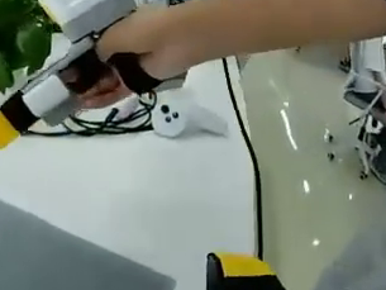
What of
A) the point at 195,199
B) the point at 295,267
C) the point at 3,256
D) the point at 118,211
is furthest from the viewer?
the point at 295,267

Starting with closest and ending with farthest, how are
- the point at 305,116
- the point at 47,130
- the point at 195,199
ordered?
the point at 195,199 < the point at 47,130 < the point at 305,116

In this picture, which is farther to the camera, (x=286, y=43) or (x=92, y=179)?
(x=92, y=179)

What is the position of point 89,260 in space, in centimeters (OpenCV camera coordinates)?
(-9.4, 11.5, 23.2)

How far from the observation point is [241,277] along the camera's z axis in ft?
0.309

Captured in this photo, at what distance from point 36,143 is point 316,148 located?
2.385 metres

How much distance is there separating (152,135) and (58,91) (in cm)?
29.1

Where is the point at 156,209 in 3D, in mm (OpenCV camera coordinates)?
(-41, 76, 310)

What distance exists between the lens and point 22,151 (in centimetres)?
36.3

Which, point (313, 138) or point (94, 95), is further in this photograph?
point (313, 138)

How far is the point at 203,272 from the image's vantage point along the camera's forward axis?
245 mm

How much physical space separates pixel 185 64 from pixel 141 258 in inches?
7.32

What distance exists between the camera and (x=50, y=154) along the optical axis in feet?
1.213

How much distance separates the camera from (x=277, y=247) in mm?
1399

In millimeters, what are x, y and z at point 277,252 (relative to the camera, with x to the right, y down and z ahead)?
(514, 577, 1370)

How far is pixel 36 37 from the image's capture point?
422 millimetres

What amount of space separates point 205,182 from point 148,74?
0.192 meters

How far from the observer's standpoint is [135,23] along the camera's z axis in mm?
188

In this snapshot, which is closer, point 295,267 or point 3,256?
point 3,256

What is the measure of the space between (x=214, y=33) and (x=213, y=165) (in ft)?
0.787

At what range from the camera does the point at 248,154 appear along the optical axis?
0.443 meters

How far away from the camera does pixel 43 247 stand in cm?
23.0

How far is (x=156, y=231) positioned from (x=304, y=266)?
134.7 centimetres
